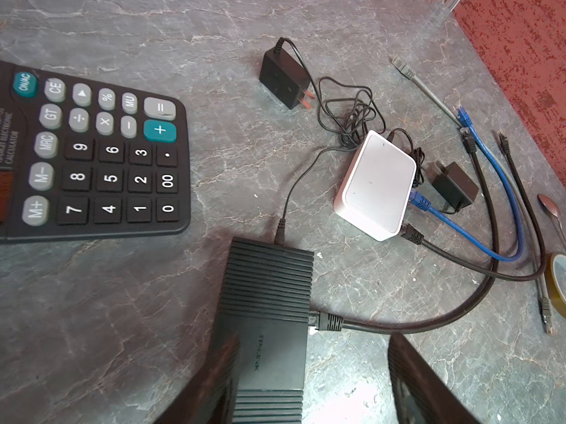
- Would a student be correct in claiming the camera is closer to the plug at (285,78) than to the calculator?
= no
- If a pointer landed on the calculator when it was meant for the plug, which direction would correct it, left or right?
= right
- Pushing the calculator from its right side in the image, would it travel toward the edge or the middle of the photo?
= the edge
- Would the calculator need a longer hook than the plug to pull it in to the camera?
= no
